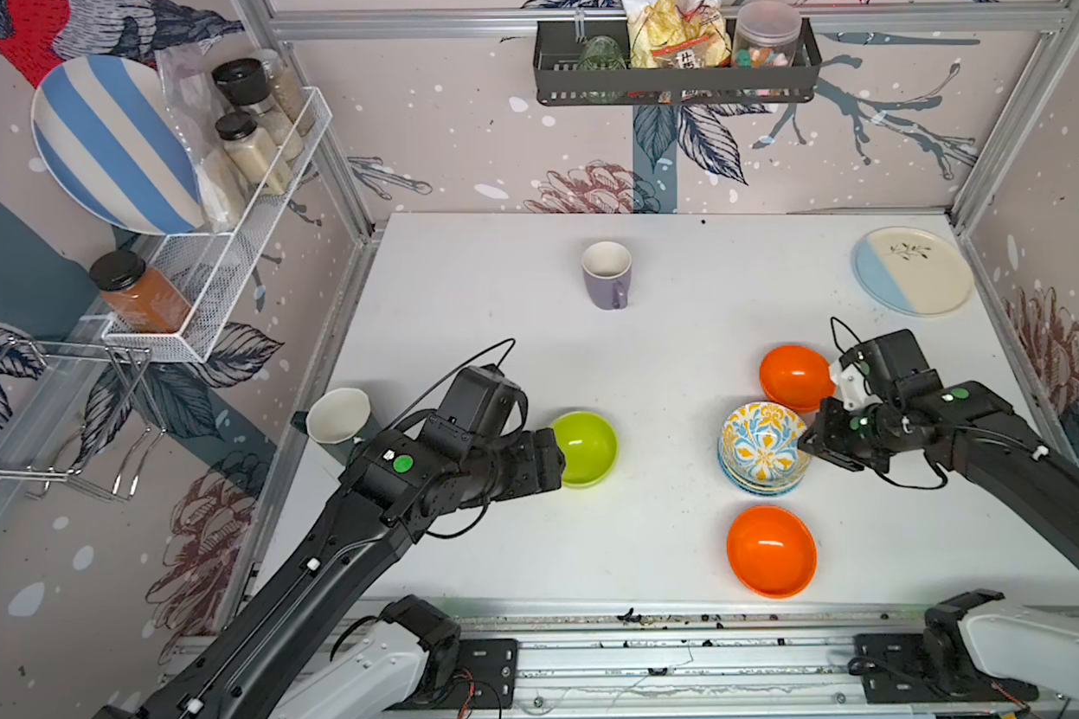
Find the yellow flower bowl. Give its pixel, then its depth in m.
(760, 487), 0.817 m
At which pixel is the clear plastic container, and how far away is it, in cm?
(767, 29), 83.0 cm
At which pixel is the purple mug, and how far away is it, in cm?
(606, 274), 102.3 cm
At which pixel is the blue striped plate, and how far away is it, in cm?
(110, 127), 68.1 cm
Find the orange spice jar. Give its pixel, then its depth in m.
(134, 298), 0.622 m
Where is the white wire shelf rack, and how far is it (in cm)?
(202, 264), 75.7 cm
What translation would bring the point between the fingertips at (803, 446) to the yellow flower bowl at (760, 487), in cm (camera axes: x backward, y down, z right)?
2.2, 4.8, -6.2
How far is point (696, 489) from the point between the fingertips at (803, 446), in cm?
16.7
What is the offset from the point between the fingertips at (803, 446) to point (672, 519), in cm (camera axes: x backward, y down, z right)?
-2.9, 10.9, -17.2
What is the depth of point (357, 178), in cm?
119.6
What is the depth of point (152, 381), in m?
0.753
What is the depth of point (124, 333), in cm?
65.1
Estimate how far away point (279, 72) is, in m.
0.861
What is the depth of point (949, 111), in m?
1.127
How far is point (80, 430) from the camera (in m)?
0.661
